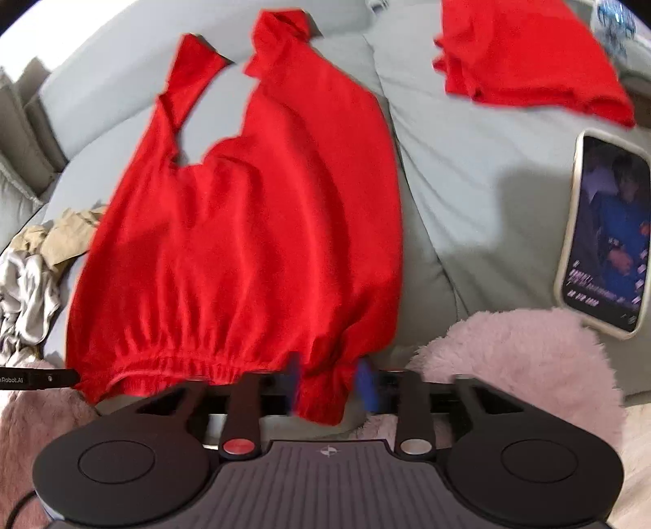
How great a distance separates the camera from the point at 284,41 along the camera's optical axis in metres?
0.358

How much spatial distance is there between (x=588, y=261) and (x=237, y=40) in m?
0.618

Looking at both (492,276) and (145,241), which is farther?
(145,241)

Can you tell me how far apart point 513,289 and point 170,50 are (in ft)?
2.227

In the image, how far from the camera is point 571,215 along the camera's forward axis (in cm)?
18.1

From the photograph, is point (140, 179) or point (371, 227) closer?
point (371, 227)

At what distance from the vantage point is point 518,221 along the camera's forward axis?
20.5 cm

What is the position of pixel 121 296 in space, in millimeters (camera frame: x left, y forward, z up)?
(219, 267, -16)

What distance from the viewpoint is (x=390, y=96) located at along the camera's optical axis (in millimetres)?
312

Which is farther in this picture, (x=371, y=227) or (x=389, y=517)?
(x=371, y=227)

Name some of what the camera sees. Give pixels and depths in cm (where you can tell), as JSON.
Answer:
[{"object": "backrest", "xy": [122, 53]}, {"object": "sofa seat", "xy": [459, 196], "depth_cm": 23.7}]

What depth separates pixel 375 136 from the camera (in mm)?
289

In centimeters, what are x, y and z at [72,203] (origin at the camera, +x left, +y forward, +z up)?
(50.8, 42.8, 15.2)

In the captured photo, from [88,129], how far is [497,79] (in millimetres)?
835

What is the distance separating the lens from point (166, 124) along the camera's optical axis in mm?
379

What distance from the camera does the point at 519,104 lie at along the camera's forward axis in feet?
0.668

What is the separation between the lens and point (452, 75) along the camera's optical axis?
0.238 metres

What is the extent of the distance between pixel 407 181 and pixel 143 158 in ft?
1.146
